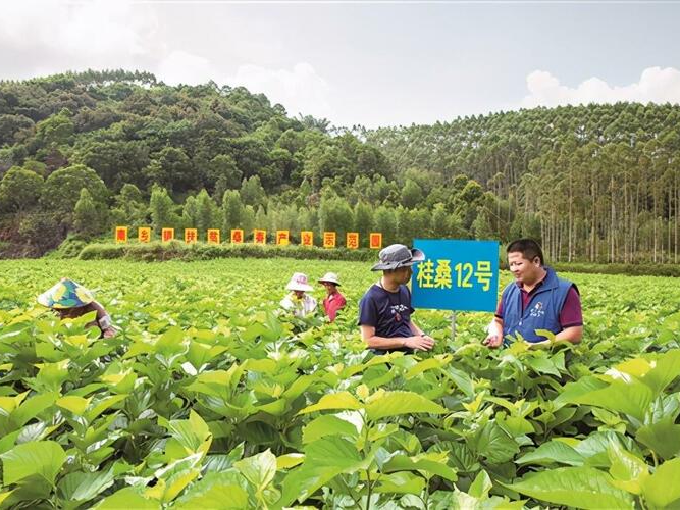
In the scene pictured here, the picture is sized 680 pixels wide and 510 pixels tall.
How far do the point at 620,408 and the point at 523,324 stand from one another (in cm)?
206

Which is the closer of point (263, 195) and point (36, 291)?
point (36, 291)

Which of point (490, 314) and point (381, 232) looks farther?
point (381, 232)

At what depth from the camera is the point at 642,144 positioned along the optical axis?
1747 inches

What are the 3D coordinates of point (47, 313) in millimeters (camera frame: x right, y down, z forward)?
(-1609, 322, 3040)

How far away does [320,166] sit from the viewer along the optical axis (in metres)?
61.2

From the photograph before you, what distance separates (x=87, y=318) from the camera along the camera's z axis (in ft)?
7.80

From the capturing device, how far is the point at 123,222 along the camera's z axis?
147 feet

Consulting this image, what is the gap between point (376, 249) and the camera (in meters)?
32.6

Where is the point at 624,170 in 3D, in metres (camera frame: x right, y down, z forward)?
(19.96, -5.90, 39.07)

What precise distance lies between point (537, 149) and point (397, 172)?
18.7 m

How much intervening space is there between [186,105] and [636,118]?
55.4 meters

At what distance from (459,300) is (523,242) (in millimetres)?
482

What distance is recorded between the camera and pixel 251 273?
18.3m

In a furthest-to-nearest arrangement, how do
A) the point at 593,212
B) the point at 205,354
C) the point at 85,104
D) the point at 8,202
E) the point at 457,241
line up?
the point at 85,104, the point at 8,202, the point at 593,212, the point at 457,241, the point at 205,354

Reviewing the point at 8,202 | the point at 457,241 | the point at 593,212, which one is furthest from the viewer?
the point at 8,202

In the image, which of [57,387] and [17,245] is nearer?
[57,387]

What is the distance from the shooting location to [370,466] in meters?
0.96

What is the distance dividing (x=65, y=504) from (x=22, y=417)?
1.10 ft

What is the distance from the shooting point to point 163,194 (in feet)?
143

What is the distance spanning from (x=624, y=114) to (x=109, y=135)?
5842 cm

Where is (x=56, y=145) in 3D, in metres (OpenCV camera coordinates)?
(-29.05, -11.23, 56.69)

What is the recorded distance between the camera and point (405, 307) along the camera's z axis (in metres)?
3.27
